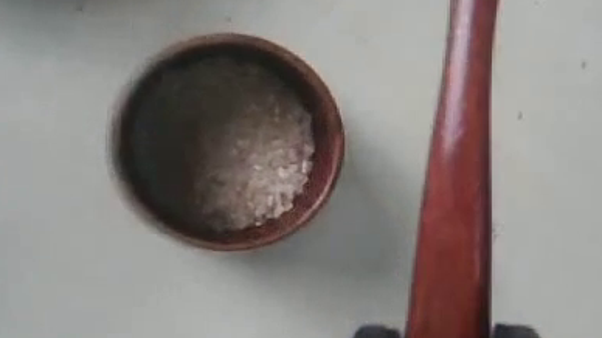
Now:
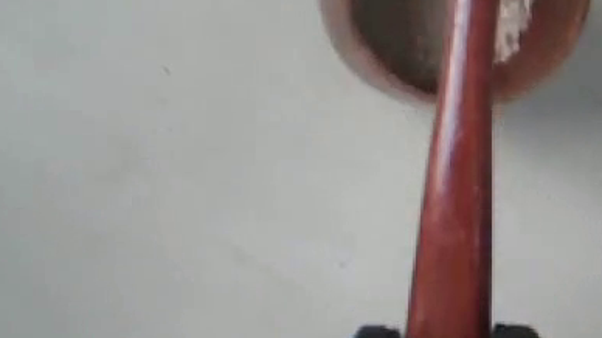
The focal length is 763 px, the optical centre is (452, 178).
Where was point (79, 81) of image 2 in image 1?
out of view
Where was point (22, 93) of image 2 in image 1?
out of view
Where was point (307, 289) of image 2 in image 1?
out of view
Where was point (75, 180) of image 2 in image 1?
out of view
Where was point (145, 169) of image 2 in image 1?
out of view
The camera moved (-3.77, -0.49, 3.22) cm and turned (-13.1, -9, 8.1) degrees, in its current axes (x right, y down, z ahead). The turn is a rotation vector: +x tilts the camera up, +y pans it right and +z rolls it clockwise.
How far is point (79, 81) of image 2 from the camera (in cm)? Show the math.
In image 1: out of view, so can't triangulate
Estimated depth: about 25.5 cm
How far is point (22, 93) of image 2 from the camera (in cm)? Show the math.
In image 1: out of view, so can't triangulate
Estimated depth: about 25.2 cm
